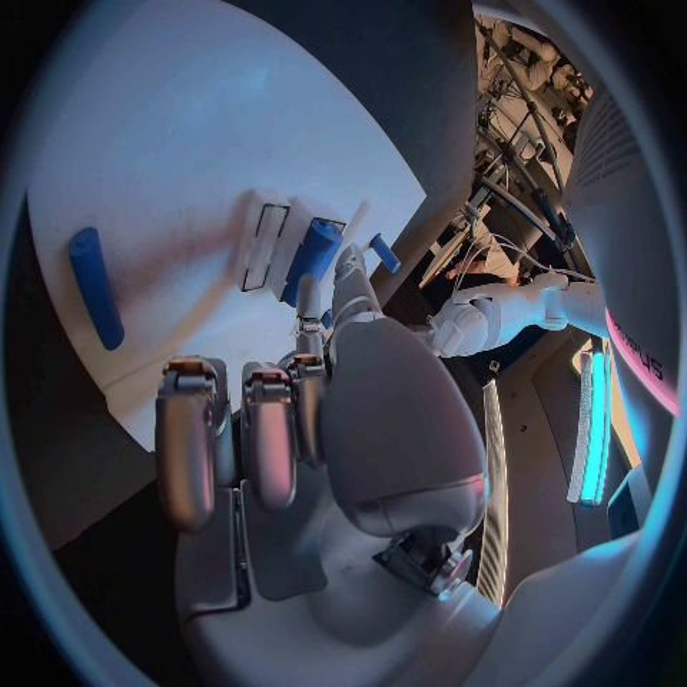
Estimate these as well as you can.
Is the small blue peg @ x=382, y=254 less than 20 inches out from the lens? yep
What depth would a depth sensor at the camera report for the block @ x=292, y=242? 4.8 inches
Estimate the true distance between the block @ x=292, y=242 and the small blue peg @ x=382, y=254. 5.3 inches
For the log: distance between the spot at pixel x=500, y=387 and the spot at pixel x=507, y=390? 7.2 inches
